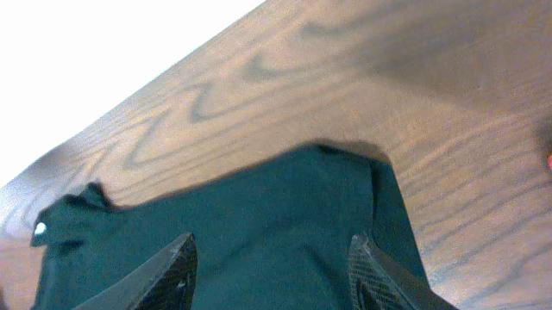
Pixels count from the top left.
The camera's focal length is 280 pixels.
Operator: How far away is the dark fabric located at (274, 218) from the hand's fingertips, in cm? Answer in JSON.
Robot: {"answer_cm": 18.9}
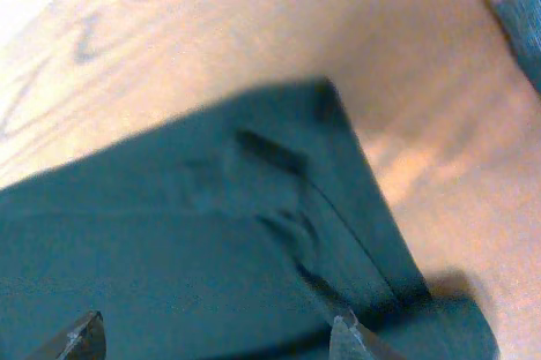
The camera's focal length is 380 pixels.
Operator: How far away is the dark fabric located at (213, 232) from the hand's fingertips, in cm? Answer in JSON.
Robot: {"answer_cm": 19.0}
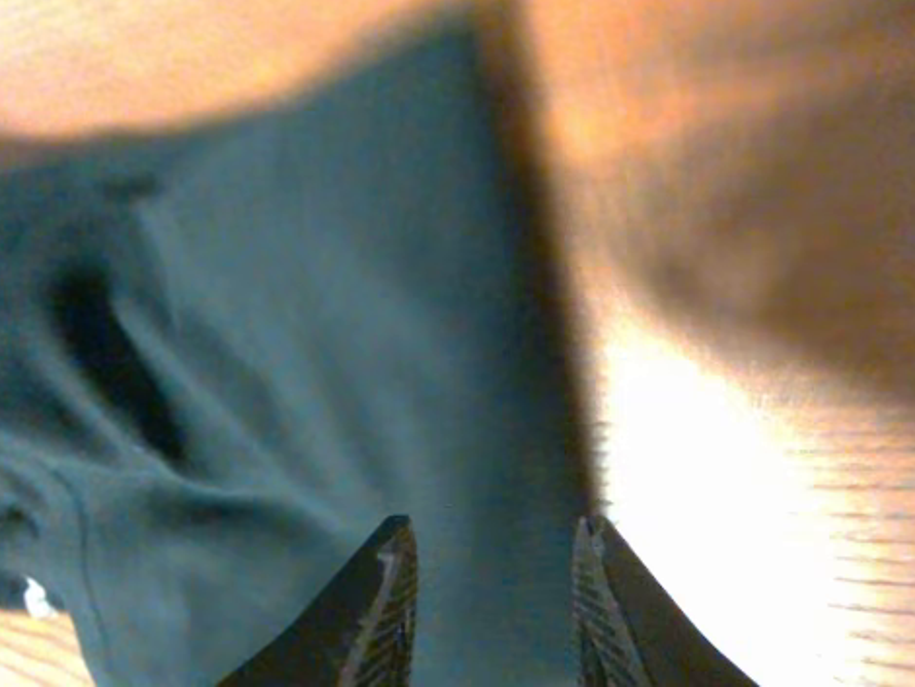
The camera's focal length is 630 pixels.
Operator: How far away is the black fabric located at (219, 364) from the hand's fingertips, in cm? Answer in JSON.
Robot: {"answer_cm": 14.8}
